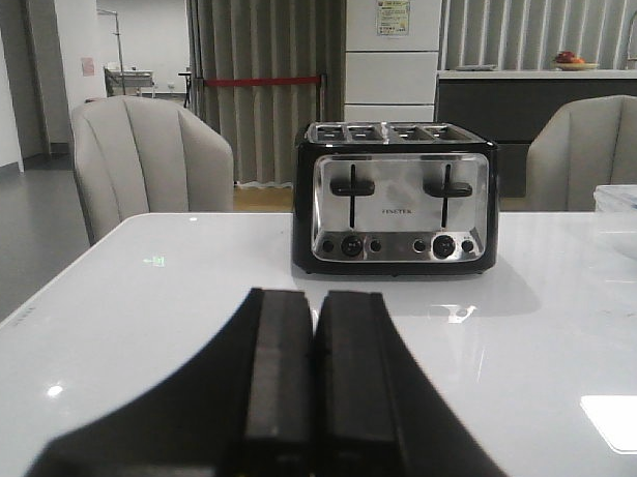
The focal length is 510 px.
<question>Under 28 in from the camera, the surface at column 194, row 218?</question>
<answer>no</answer>
<question>hey which is further back, the surface at column 416, row 419 or the surface at column 578, row 367</question>
<answer>Looks like the surface at column 578, row 367.</answer>
<question>How far away does the surface at column 563, row 236 sit from the point where this was shot?</question>
<answer>The surface at column 563, row 236 sits about 32.1 in away.</answer>
